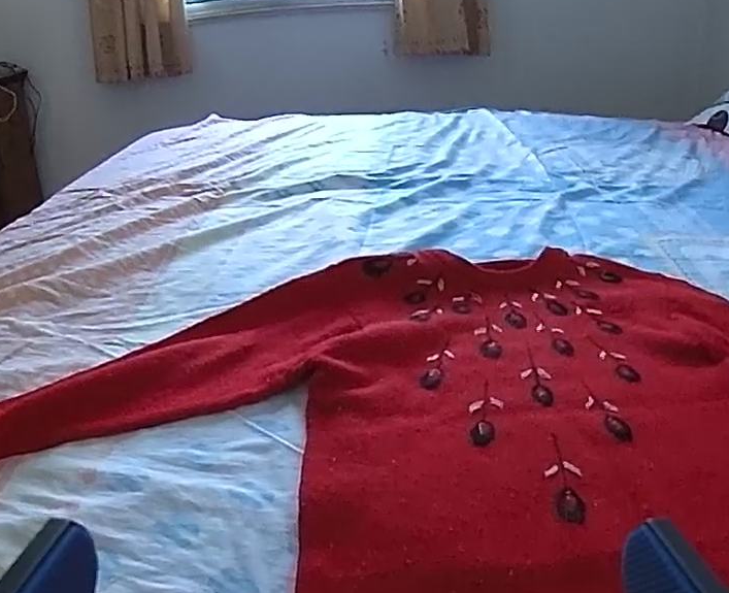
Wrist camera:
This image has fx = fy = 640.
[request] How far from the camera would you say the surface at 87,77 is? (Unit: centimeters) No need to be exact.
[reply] About 226 centimeters from the camera.
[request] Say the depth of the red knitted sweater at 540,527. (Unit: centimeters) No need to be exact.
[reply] About 33 centimeters.
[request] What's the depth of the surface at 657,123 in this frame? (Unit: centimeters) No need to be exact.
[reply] Approximately 152 centimeters.
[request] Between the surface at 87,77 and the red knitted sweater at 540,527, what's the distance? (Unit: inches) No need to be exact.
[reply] Roughly 98 inches.
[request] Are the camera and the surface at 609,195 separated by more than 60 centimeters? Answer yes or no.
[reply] Yes
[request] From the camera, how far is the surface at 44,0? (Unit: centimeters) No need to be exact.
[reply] It's roughly 212 centimeters from the lens.
